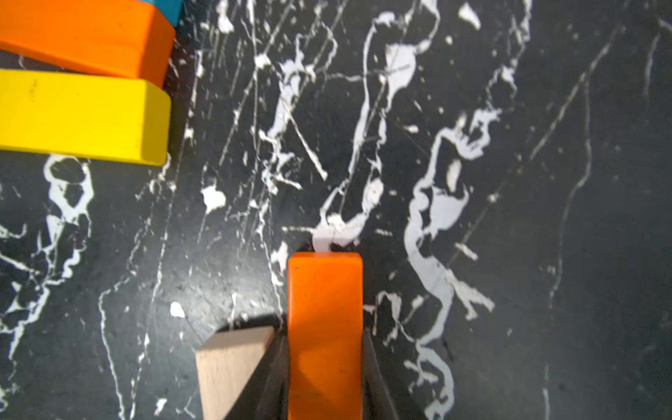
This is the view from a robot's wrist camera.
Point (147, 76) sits 3.9 inches from the camera.
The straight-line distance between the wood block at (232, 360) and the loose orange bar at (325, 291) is 1.7 inches.
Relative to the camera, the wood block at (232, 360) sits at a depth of 3.5 inches.
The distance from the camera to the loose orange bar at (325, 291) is 3.4 inches.
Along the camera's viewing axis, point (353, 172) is 4.1 inches out.
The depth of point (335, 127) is 4.1 inches.
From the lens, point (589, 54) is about 3.9 inches away.
